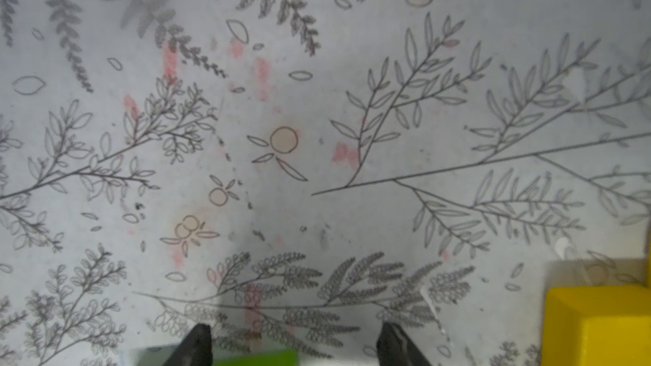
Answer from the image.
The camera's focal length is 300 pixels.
Measured at the fingertips, my distance to the yellow block seen at (616, 333) is 9 centimetres.
